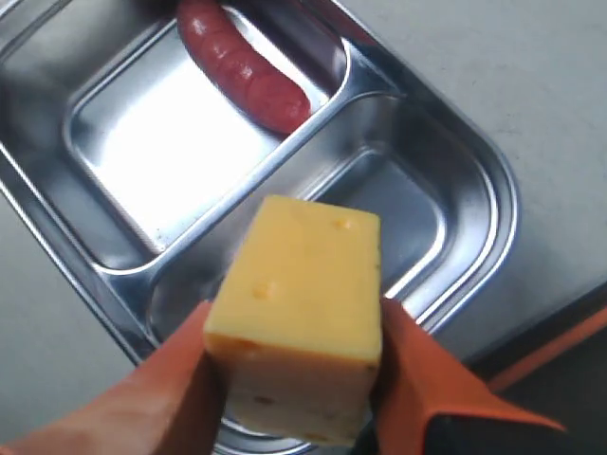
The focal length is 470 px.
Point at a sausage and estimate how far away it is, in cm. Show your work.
Pixel: (242, 66)
Opposite edges: (217, 86), (254, 50)
Size in pixels = √((254 − 217)² + (86 − 50)²) = 52 px
Physical size ≈ 2.6 cm
Depth = focal length × physical size / size in pixels = 470 × 2.6 / 52 = 23.5 cm
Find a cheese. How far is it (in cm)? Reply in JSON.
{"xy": [303, 275], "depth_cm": 9.8}
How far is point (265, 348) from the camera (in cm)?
8.5
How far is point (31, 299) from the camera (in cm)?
24.3
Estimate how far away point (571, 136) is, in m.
0.230
